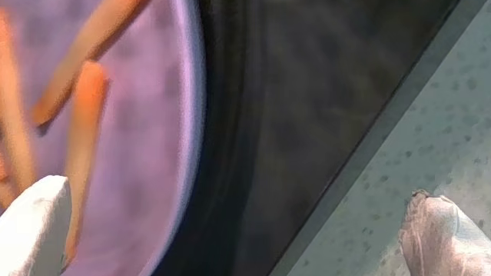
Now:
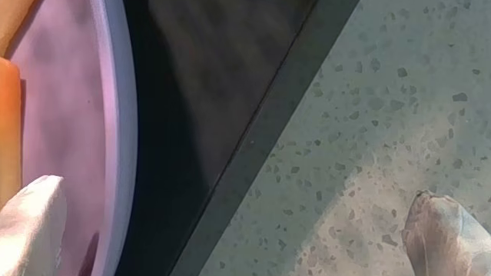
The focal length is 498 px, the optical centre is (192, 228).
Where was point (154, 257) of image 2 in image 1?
[255, 258]
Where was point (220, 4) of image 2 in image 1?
[335, 39]
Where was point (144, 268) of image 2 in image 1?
[244, 268]
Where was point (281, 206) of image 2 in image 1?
[368, 211]
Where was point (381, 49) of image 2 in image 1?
[479, 69]
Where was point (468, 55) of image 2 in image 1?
out of view
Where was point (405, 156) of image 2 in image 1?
out of view
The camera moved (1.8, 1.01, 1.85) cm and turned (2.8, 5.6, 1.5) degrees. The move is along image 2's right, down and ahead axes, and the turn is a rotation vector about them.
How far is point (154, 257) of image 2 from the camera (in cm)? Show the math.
Match in image 1: (255, 258)
Lens distortion: small
With the camera's turn undone = (255, 258) rotated by (-2.8, -5.6, -1.5) degrees = (207, 281)
Shift in x = 207 - 154 = 53 px
Pixels from centre = 207 - 192 = 15 px
Depth = (focal length × move right - pixels from centre × move ahead) / shift = (498 × 1.8 - 15 × 1.85) / 53 = (896.4 - 27.75) / 53 = 868.65 / 53 = 16.4 cm
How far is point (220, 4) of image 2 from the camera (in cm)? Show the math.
Match in image 1: (335, 39)
Lens distortion: small
With the camera's turn undone = (335, 39) rotated by (-2.8, -5.6, -1.5) degrees = (277, 67)
Shift in y = 67 - 4 = 63 px
Pixels from centre = 67 - 228 = -161 px
Depth = (focal length × move down - pixels from centre × move ahead) / shift = (498 × 1.01 - (-161) × 1.85) / 63 = (502.98 - (-297.85)) / 63 = 800.83 / 63 = 12.7 cm
